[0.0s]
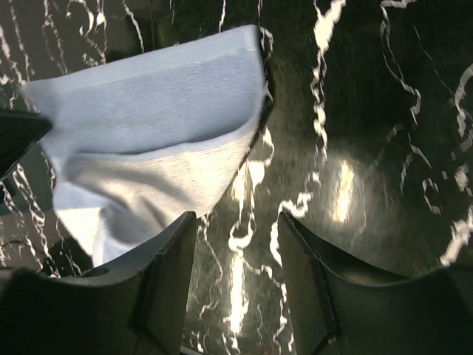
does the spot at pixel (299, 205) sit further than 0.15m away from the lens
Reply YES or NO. YES
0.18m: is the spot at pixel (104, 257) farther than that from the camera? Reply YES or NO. YES
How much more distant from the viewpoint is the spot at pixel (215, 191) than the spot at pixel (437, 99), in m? 0.081m
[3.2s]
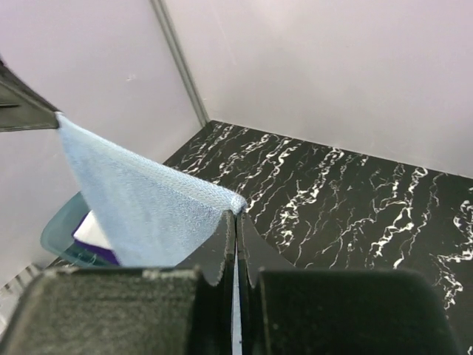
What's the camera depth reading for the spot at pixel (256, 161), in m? 0.876m
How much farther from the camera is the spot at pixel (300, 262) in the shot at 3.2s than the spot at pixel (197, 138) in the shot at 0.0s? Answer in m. 0.375m
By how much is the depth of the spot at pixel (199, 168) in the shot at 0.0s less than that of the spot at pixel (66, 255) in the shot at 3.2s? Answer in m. 0.530m
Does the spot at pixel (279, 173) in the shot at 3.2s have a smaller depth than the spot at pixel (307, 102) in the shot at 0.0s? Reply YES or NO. NO
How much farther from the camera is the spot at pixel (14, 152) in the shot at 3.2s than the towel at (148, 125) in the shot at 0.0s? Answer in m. 0.460m
